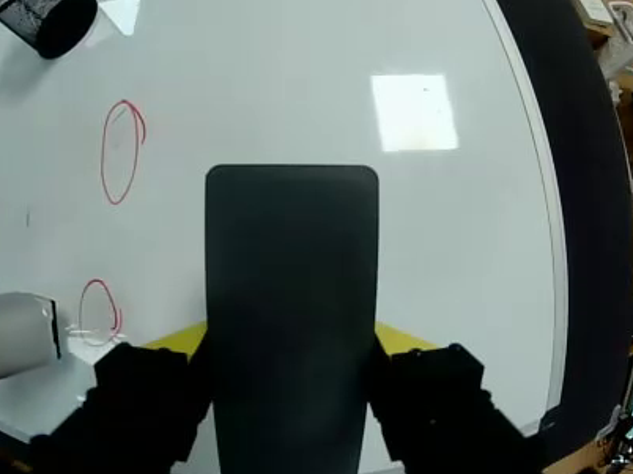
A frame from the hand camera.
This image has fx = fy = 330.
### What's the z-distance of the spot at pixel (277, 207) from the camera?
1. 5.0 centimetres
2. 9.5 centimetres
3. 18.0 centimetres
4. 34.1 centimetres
2

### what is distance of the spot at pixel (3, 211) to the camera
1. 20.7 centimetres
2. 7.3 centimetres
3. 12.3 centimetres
1

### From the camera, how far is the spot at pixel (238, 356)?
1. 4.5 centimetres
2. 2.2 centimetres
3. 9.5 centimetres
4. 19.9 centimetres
3

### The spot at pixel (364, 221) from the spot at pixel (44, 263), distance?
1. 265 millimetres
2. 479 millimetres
1

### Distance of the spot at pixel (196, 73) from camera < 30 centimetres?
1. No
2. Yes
2

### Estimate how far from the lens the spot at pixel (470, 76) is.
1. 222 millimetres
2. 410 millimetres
1

